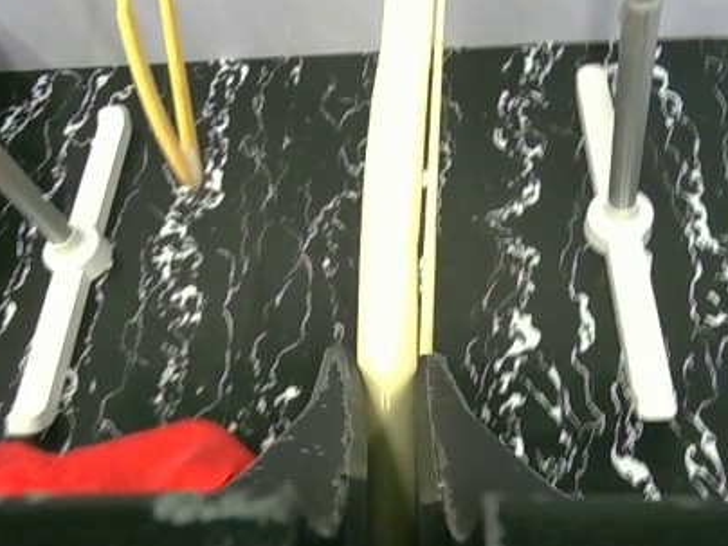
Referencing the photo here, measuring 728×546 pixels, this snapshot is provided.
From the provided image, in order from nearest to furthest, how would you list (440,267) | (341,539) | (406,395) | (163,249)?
(341,539) → (406,395) → (440,267) → (163,249)

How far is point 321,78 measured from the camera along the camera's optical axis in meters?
0.800

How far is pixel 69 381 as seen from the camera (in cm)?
65.5

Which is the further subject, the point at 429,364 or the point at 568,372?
the point at 568,372

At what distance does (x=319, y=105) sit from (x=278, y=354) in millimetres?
296

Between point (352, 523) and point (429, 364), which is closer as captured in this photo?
point (352, 523)

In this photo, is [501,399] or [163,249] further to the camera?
[163,249]

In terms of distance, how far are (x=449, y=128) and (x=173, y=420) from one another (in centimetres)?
39.2

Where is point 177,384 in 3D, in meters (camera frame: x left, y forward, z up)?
(0.165, 0.634, -0.099)

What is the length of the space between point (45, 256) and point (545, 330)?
0.478 metres

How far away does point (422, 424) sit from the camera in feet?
0.354

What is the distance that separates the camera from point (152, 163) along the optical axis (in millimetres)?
777

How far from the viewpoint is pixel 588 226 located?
62.5 cm

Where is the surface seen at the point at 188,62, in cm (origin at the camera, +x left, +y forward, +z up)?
(20.9, 85.4, 25.1)

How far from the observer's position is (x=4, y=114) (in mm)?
860

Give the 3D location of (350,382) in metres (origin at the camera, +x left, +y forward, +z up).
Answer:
(0.002, 0.122, -0.019)

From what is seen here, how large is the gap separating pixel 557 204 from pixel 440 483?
609 mm

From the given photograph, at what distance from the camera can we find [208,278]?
0.686 meters

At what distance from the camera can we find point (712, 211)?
62.7cm

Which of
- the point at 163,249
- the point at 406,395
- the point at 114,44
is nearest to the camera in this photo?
the point at 406,395

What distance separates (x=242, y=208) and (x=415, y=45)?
0.586 meters

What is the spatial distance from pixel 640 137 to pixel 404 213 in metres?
0.440

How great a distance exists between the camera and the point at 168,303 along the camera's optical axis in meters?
0.679
